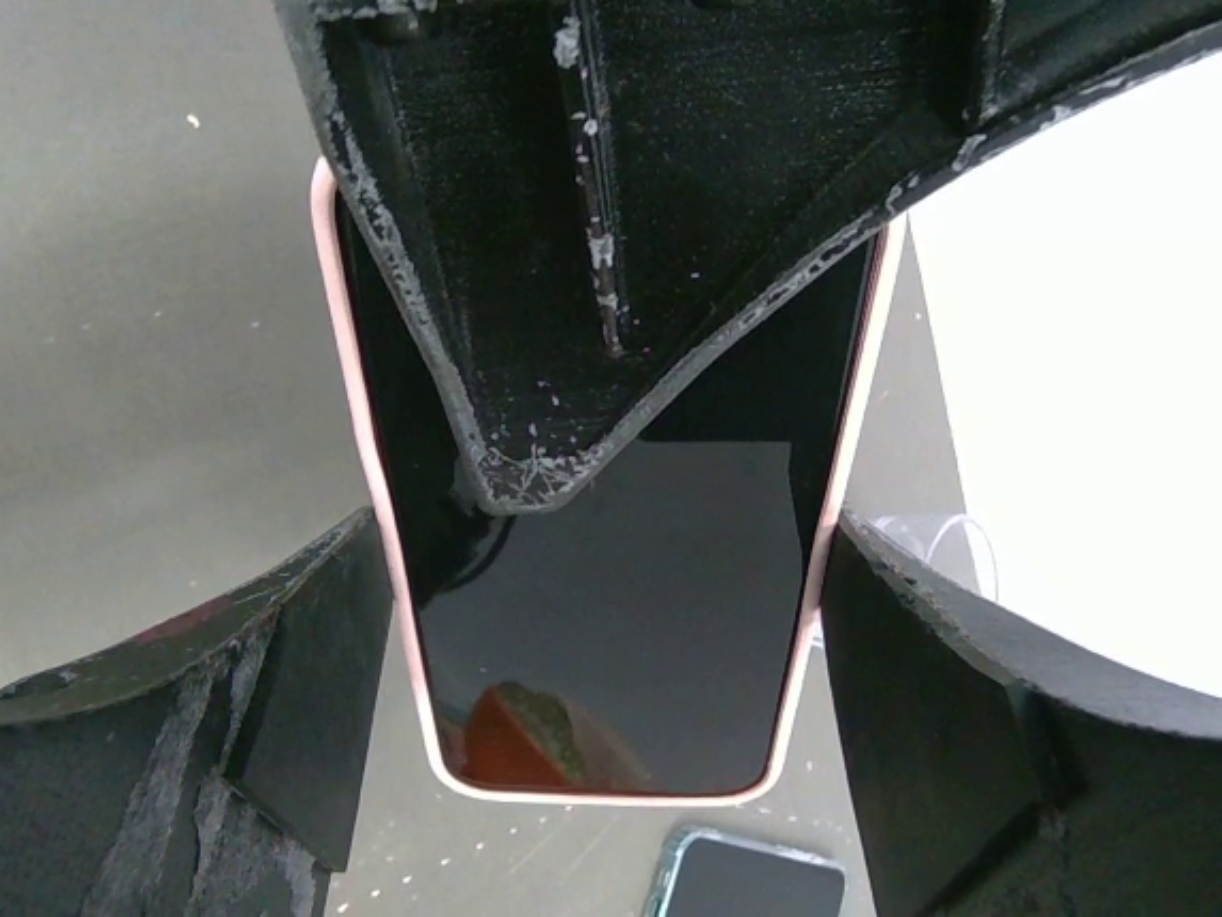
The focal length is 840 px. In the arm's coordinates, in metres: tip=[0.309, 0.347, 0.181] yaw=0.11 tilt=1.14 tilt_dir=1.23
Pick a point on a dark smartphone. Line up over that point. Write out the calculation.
Dark smartphone: pixel (715, 873)
Where the gripper would land: (612, 525)
Offset right in the image ≈ 0.215 m
Offset up in the image ≈ -0.177 m
Image right, in the arm's axes = (cos(yaw), sin(yaw)) = (cos(0.11), sin(0.11)) = (0.994, 0.110)
Image up, in the arm's axes = (-sin(yaw), cos(yaw)) = (-0.110, 0.994)
Move = offset right × image right + offset up × image up = 0.215 × (0.994, 0.110) + (-0.177) × (-0.110, 0.994) = (0.233, -0.152) m
Target = tip + move = (0.309, 0.347) + (0.233, -0.152) = (0.542, 0.195) m
Distance to move = √(0.233² + (-0.152)²) = 0.278 m
Already lined up (within 0.02 m)? 0.278 ≥ 0.02, so no
